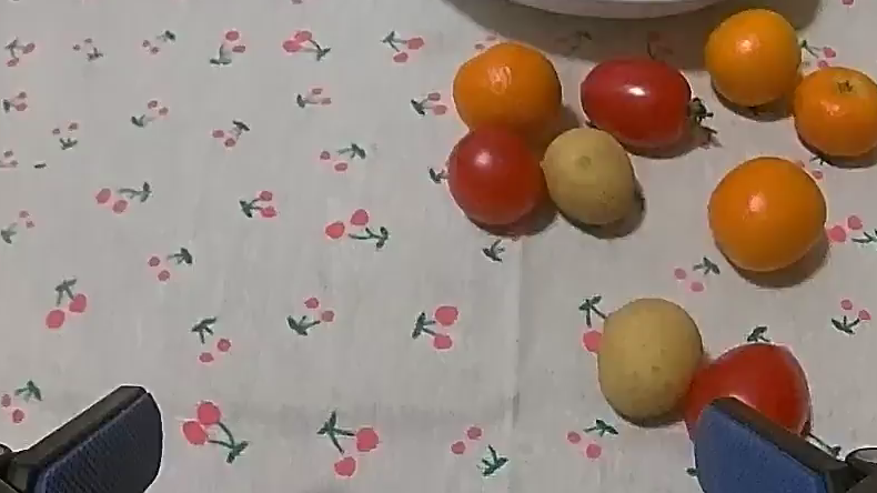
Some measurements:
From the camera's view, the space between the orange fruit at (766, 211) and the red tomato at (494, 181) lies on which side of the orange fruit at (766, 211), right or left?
left

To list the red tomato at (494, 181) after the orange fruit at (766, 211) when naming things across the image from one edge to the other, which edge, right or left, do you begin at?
right

